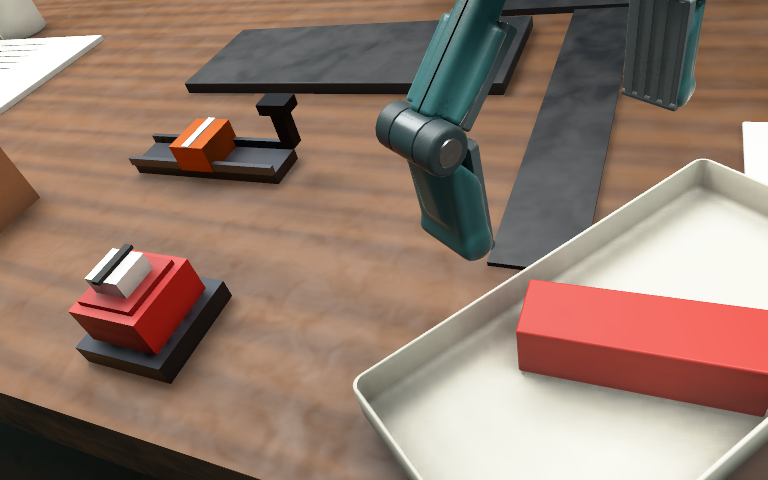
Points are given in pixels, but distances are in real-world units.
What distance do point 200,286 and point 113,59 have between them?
0.761 m

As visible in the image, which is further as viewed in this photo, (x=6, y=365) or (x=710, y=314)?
(x=6, y=365)

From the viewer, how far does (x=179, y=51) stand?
104.9 centimetres

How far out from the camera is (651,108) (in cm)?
62.6

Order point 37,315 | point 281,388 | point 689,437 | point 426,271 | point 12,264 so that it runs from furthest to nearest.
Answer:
point 12,264
point 37,315
point 426,271
point 281,388
point 689,437

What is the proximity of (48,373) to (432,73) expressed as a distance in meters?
0.522

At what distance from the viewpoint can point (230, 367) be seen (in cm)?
49.3

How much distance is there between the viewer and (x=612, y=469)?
35.0 centimetres

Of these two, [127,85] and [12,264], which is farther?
[127,85]

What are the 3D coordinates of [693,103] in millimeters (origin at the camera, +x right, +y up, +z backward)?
(330, 146, -617)

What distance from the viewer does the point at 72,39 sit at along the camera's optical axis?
1196 millimetres

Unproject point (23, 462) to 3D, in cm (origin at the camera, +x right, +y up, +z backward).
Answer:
(-86.1, -53.1, -138.2)

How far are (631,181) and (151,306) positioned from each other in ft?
1.472

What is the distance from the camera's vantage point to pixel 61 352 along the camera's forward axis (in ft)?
1.807

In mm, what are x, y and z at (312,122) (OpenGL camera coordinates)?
(-94, 155, -762)

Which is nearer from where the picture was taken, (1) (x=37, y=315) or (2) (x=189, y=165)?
(1) (x=37, y=315)

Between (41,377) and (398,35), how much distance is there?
63.3 centimetres

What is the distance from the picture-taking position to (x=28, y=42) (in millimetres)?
1246

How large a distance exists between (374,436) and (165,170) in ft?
1.575

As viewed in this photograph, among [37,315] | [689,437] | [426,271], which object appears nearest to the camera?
[689,437]

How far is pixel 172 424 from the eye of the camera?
1.521 feet

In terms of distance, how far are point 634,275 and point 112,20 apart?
4.086 feet

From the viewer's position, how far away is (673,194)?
1.650 feet
